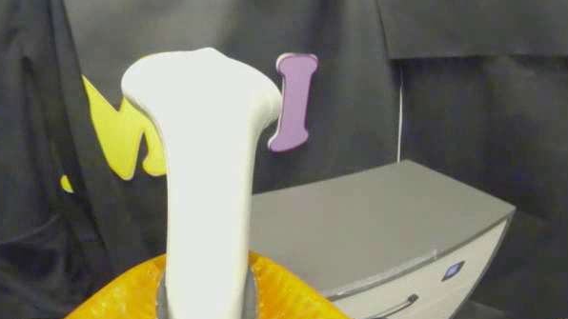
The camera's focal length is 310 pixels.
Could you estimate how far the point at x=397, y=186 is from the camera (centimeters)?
55.6 cm.
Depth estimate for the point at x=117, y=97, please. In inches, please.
23.0 in.
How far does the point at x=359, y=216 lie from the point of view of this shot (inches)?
18.4 in.
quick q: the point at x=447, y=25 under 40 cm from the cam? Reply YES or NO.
NO.
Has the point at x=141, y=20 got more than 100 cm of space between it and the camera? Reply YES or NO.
NO.
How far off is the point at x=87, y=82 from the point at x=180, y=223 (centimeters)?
60.4 cm.
